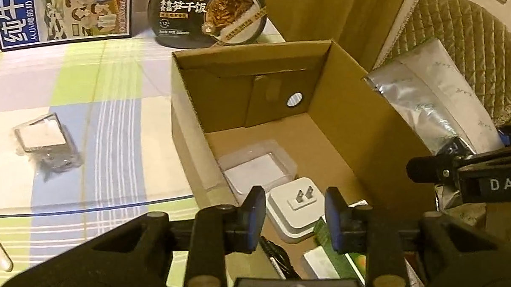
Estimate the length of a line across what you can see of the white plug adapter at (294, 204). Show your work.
Actual size ≈ 6.2 cm
Edges: (283, 184), (311, 234)
Size in pixels = sqrt((311 - 283)^2 + (234 - 184)^2) = 57 px
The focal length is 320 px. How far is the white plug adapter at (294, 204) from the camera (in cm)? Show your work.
Distance = focal length * actual size / size in pixels = 320 * 6.2 / 57 = 34.8 cm
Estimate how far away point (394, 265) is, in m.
0.067
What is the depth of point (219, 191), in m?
0.220
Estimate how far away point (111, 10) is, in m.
0.458
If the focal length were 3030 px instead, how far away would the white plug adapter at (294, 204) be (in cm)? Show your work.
Distance = focal length * actual size / size in pixels = 3030 * 6.2 / 57 = 329.6 cm
